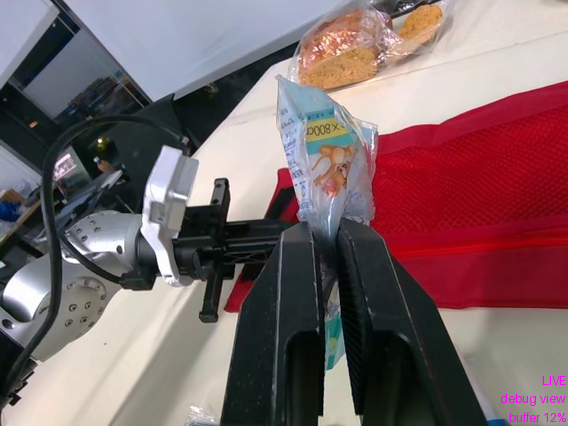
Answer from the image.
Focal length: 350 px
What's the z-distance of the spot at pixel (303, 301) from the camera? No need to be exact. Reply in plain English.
Along the camera's viewing axis, the spot at pixel (303, 301) is 6 centimeters out.
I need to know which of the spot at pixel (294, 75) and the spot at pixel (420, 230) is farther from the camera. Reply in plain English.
Of the spot at pixel (294, 75) and the spot at pixel (420, 230), the one sitting further away is the spot at pixel (294, 75).
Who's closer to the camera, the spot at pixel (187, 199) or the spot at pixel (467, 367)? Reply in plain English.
Of the spot at pixel (187, 199) and the spot at pixel (467, 367), the camera is closer to the spot at pixel (467, 367).
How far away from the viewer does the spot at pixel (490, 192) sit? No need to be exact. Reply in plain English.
The depth at the spot at pixel (490, 192) is 23 centimeters.
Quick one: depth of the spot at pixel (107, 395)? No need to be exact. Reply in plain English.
The spot at pixel (107, 395) lies at roughly 33 centimeters from the camera.
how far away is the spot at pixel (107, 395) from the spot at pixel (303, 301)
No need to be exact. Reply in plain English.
The spot at pixel (303, 301) and the spot at pixel (107, 395) sit about 35 centimeters from each other.
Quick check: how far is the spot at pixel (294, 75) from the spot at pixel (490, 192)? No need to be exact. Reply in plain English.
The actual distance between the spot at pixel (294, 75) and the spot at pixel (490, 192) is close to 37 centimeters.
